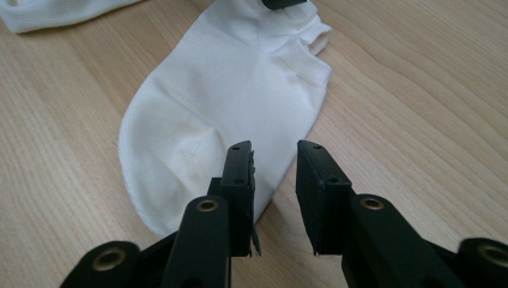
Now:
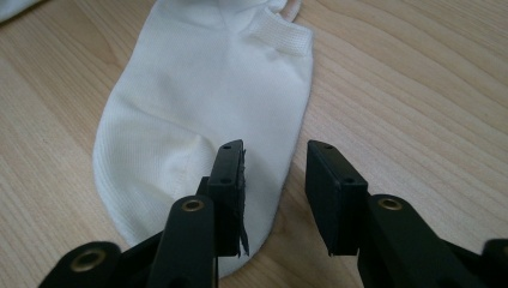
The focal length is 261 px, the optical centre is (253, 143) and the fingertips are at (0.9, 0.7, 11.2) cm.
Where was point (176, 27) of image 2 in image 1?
[217, 34]
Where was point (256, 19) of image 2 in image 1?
[287, 46]
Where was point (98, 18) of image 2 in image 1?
[165, 29]
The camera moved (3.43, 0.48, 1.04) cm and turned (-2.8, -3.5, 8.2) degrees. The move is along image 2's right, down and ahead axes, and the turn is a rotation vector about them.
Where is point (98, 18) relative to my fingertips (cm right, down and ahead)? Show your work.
Same point in image 1: (165, 29)
Lens distortion: small
Without the rotation = (165, 29) rotated by (2.8, 3.5, -8.2) degrees = (165, 29)
Disparity in x = 165 − 98 = 67 px
Pixels from centre = 165 − 253 = -88 px
Depth = (focal length × move right − pixels from centre × move ahead) ÷ disparity = (261 × 3.43 − (-88) × 1.04) ÷ 67 = (895.23 − (-91.52)) ÷ 67 = 986.75 ÷ 67 = 14.7 cm
Right of the camera = (x − centre x) × depth ÷ focal length = (98 − 253) × 14.7 ÷ 261 = -8.7 cm
Down from the camera = (y − centre y) × depth ÷ focal length = (18 − 143) × 14.7 ÷ 261 = -7.0 cm
Offset = (right, down, depth) − fingertips = (-8.7, -7.0, 14.7) − (0.9, 0.7, 11.2) = (-9.6, -7.7, 3.5) cm
If I closed now, would that point be between the fingertips? no
